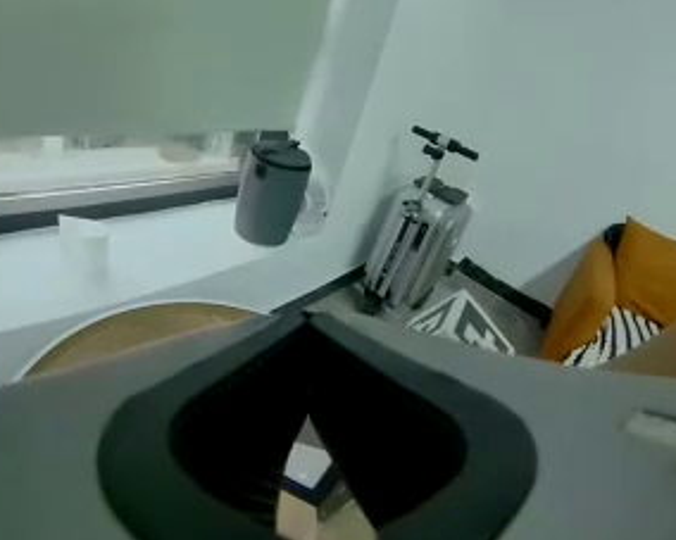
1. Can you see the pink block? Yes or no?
no
